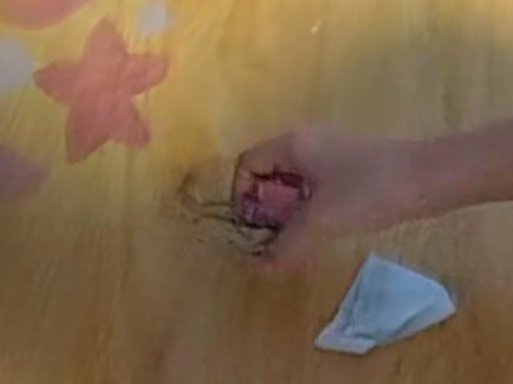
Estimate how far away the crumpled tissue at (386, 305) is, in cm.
57.1
